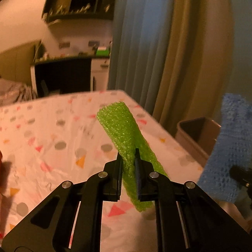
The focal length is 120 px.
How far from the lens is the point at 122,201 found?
178 mm

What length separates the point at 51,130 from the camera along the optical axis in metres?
0.303

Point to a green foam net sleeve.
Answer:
[122, 128]

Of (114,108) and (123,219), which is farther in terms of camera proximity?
(123,219)

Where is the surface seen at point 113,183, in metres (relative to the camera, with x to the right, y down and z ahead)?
(-0.008, 0.039, 0.074)

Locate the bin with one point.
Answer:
(190, 136)

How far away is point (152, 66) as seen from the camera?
1.818 feet

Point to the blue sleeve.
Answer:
[231, 149]

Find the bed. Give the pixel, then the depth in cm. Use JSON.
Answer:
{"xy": [52, 132], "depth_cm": 29.8}

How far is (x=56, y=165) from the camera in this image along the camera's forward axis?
8.46 inches

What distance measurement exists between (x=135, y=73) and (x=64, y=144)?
65.1cm

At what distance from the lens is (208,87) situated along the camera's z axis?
0.369 meters

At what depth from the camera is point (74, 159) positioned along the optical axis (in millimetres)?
238

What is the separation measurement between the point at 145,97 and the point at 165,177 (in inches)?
24.88

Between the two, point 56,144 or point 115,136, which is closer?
point 115,136

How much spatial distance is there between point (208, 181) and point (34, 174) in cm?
32.1

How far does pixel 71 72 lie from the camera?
48.74 inches

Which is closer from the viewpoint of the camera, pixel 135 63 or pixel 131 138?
pixel 131 138

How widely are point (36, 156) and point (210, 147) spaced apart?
0.607 metres

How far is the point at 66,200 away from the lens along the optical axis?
0.054 meters

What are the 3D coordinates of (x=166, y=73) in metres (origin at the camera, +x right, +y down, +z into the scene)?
(0.187, -0.248, 0.492)
